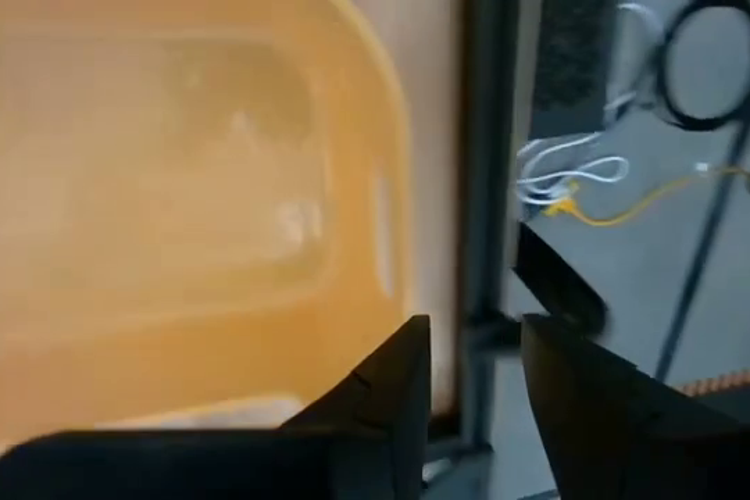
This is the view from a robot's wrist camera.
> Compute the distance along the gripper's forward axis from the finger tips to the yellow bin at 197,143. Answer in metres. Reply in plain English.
The forward offset of the yellow bin at 197,143 from the gripper's fingertips along the gripper's pointing direction is 0.067 metres.
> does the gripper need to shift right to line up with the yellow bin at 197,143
No.
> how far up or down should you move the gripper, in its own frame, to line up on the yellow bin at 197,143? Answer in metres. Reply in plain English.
In the gripper's own frame, the vertical correction needed to align with the yellow bin at 197,143 is 0.037 metres up.
